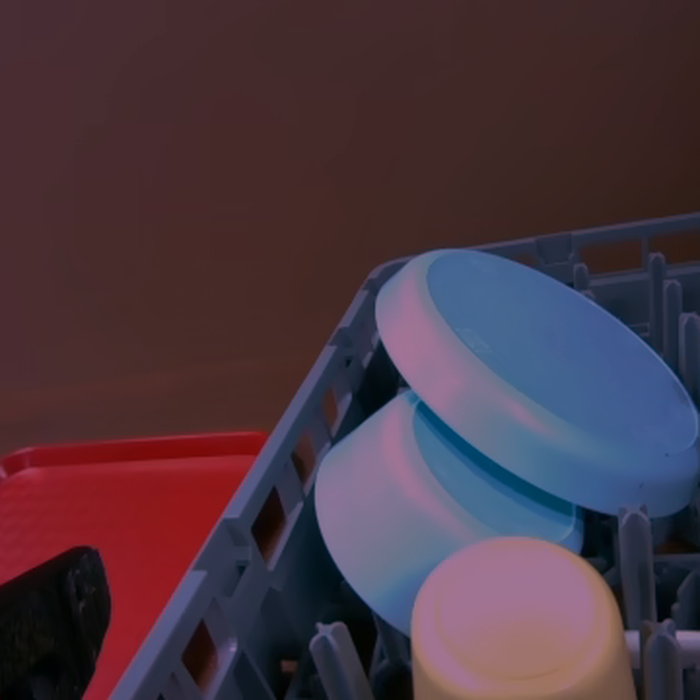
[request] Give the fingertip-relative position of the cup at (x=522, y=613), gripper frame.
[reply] 31 mm right, 64 mm down and 53 mm forward.
